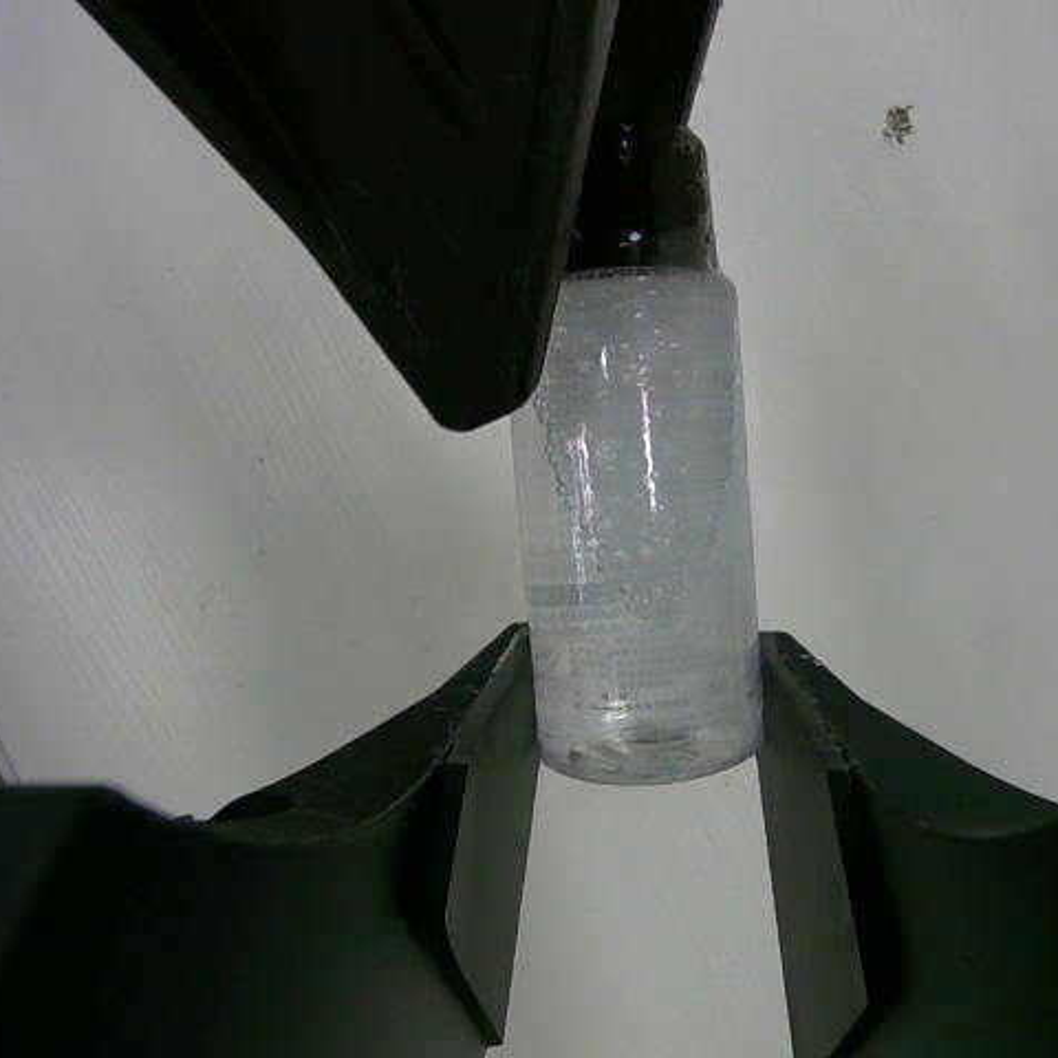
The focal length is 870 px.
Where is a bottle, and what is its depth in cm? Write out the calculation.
Pixel: (627, 435)
Opposite edges: (607, 126), (652, 783)
Size in pixels = sqrt((652 - 607)**2 + (783 - 126)**2) = 659 px
Physical size ~ 8.8 cm
Distance from the camera = focal length * physical size / size in pixels = 870 * 8.8 / 659 = 11.6 cm
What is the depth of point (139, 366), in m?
0.326
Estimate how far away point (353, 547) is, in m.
0.327
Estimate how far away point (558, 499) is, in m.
0.118
